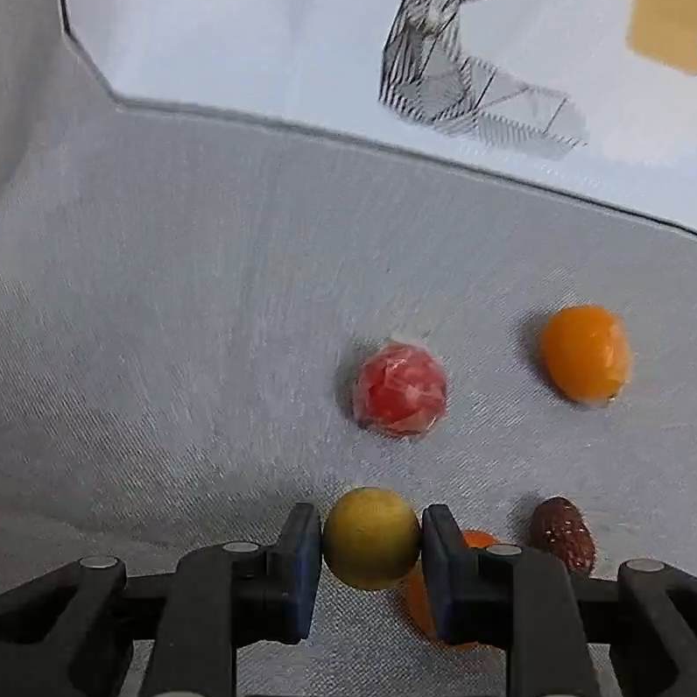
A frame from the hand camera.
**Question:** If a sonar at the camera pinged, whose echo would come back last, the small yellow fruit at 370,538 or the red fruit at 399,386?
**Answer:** The red fruit

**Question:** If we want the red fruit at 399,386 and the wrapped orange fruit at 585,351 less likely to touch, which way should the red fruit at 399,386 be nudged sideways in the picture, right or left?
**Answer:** Left

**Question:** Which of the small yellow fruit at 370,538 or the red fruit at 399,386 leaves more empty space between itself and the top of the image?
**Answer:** The small yellow fruit

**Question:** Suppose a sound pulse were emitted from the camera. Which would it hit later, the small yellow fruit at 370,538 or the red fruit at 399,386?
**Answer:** The red fruit

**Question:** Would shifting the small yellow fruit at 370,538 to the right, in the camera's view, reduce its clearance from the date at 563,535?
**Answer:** Yes

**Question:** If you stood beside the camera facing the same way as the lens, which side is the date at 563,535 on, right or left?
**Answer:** Right

